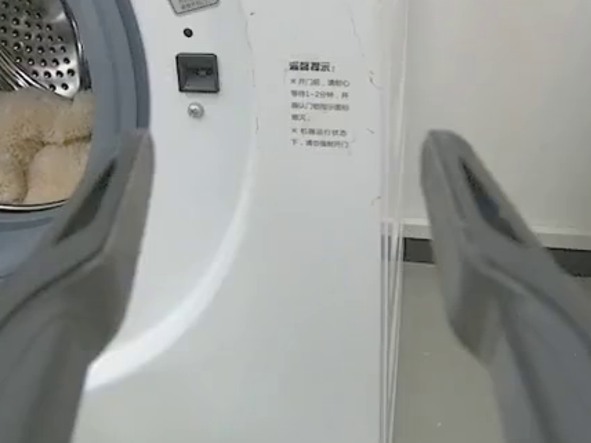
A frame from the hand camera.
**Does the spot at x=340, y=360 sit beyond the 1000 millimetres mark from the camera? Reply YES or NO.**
NO.

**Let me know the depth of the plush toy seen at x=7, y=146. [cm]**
Depth: 58.7 centimetres.

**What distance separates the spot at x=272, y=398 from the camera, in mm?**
That's 450 millimetres.

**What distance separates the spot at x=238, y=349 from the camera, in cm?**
Around 43.2 centimetres.

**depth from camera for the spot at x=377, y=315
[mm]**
Maybe 398 millimetres.

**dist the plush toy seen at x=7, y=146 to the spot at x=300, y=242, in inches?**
About 13.3 inches.

